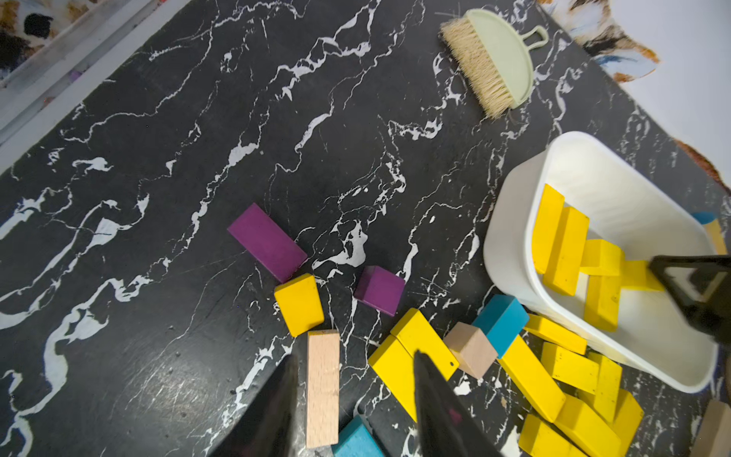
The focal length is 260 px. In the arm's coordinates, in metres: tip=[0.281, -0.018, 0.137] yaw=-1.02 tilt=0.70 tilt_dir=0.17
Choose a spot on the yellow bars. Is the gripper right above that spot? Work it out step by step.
Yellow bars: at (530, 379)
Spot straight below the gripper: (315, 316)
Gap right in the picture ≈ 0.205 m
Gap up in the picture ≈ -0.065 m
Picture right, in the arm's axes = (cos(yaw), sin(yaw)) = (cos(-1.02), sin(-1.02)) = (0.523, -0.852)
Picture up, in the arm's axes = (-sin(yaw), cos(yaw)) = (0.852, 0.523)
Move = gap right × picture right + gap up × picture up = 0.205 × (0.523, -0.852) + (-0.065) × (0.852, 0.523) = (0.052, -0.209) m
New position = tip + move = (0.281, -0.018) + (0.052, -0.209) = (0.333, -0.227) m
Distance to move = √(0.052² + (-0.209)²) = 0.215 m
Lined up (within 0.02 m)? 0.215 ≥ 0.02, so no
